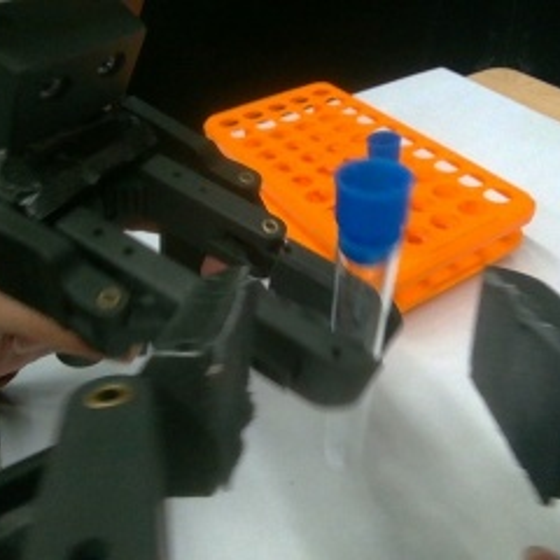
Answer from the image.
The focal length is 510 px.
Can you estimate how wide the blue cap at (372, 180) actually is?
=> 0.014 meters
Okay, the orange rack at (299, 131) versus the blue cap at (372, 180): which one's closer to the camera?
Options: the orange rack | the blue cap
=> the blue cap
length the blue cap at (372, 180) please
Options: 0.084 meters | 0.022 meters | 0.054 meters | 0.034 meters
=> 0.022 meters
